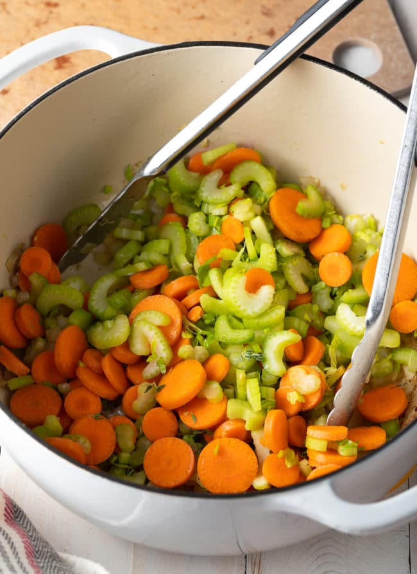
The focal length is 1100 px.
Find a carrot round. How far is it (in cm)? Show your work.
Pixel: (227, 466)
Edges: (197, 469), (257, 463)
Size in pixels = √((257 - 197)² + (469 - 463)²) = 60 px
True size ≈ 3.3 cm
Depth = focal length · true size / size in pixels = 1100 · 3.3 / 60 = 60.5 cm
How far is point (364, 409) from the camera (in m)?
0.620
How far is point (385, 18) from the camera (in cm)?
77.9
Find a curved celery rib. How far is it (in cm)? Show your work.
Pixel: (58, 298)
Edges: (36, 301), (82, 295)
Size in pixels = √((82 - 36)² + (301 - 295)²) = 46 px
True size ≈ 2.7 cm
Depth = focal length · true size / size in pixels = 1100 · 2.7 / 46 = 64.6 cm
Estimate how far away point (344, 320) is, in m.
0.635
